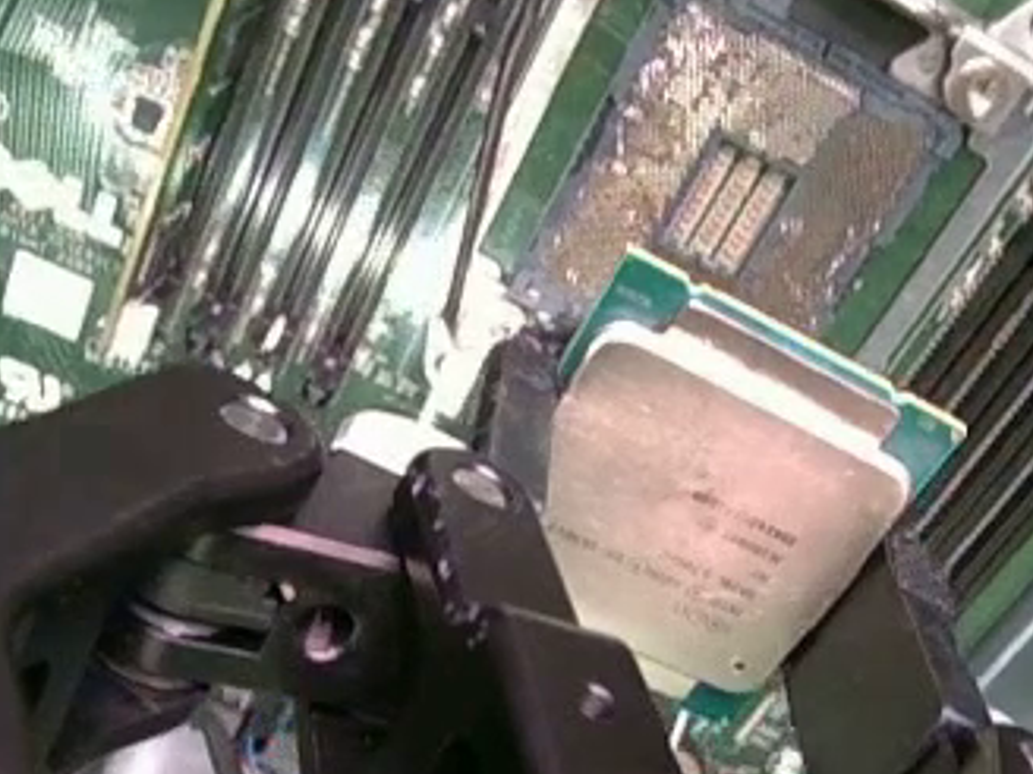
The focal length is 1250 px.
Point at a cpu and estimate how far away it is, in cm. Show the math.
Position in the image: (722, 527)
Endpoints: (559, 404), (856, 575)
Size in pixels = sqrt((856 - 559)**2 + (575 - 404)**2) = 343 px
Physical size ~ 4.2 cm
Depth = focal length * physical size / size in pixels = 1250 * 4.2 / 343 = 15.3 cm
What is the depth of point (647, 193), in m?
0.198
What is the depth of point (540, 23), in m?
0.186
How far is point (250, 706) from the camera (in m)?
0.255
